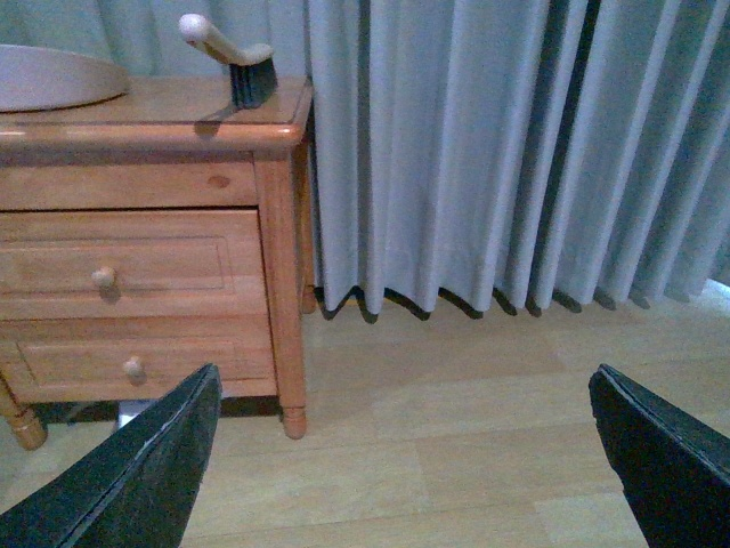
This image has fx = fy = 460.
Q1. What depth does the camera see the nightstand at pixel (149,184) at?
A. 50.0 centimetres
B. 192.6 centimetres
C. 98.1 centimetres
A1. A. 50.0 centimetres

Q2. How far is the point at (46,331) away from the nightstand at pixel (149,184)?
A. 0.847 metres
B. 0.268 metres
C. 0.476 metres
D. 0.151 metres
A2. B. 0.268 metres

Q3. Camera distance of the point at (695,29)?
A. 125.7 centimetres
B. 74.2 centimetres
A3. B. 74.2 centimetres

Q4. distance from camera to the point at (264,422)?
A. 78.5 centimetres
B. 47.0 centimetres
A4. A. 78.5 centimetres

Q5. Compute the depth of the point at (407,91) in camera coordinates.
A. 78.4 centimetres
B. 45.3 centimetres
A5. A. 78.4 centimetres

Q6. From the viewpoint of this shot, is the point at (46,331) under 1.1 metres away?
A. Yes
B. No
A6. A. Yes

